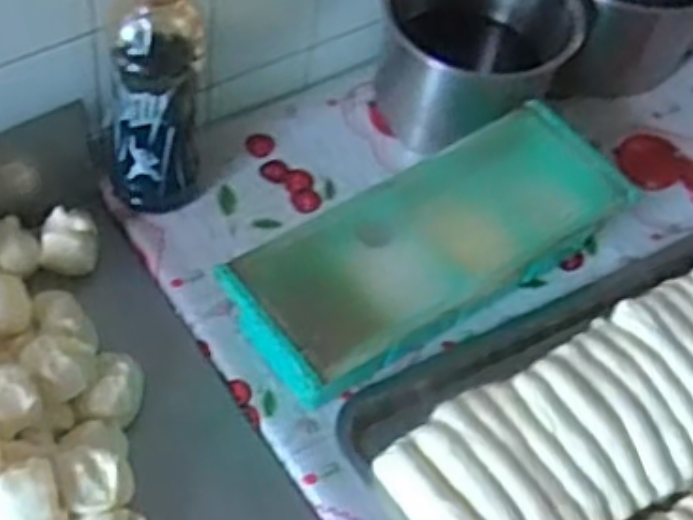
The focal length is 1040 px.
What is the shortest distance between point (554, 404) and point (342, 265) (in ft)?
0.571

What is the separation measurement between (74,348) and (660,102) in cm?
57.9

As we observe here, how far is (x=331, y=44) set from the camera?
0.920 m

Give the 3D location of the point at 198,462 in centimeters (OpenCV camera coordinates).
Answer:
(-10.5, 14.3, 72.3)

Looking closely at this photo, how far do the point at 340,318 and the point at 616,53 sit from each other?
1.268ft

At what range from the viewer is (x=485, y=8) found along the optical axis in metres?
0.945

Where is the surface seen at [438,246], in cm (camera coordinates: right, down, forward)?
(6.5, -0.8, 78.8)

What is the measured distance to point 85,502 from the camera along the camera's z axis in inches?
25.27

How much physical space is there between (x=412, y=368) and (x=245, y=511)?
17.9 cm

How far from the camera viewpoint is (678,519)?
0.694 metres

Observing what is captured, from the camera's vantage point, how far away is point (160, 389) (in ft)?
2.471

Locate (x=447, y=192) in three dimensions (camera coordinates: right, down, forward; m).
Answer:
(0.073, -0.048, 0.812)

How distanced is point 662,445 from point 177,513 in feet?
1.085

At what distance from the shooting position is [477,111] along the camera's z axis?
0.869m

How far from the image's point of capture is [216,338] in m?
0.782

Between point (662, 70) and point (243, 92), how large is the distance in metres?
0.367

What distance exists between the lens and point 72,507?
2.107 ft

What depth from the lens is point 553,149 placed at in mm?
845
